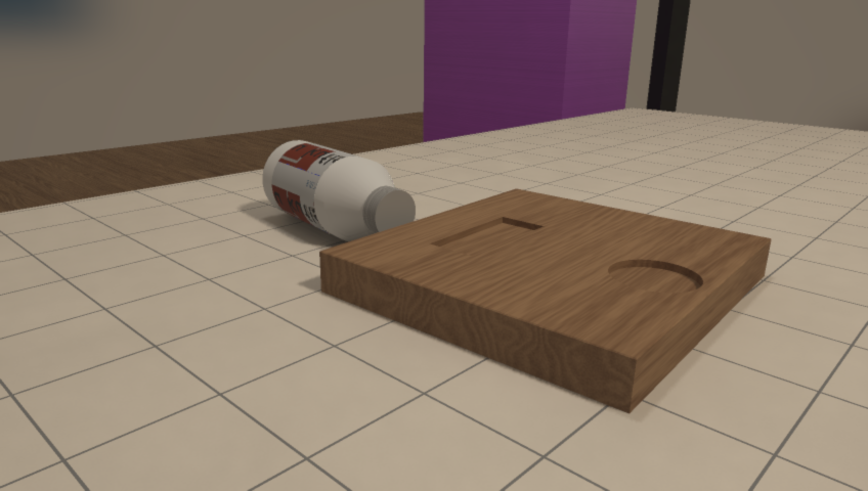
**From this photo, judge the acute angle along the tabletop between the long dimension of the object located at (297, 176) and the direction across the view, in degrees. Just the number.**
51

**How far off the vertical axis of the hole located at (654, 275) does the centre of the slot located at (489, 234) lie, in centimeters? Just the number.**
10

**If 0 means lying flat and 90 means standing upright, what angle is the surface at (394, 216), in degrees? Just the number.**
90

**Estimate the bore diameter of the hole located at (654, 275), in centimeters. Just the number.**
4

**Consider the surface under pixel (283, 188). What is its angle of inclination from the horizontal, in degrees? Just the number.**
87

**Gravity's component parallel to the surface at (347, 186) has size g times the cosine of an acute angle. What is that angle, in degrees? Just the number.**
35

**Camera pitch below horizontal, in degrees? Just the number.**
19

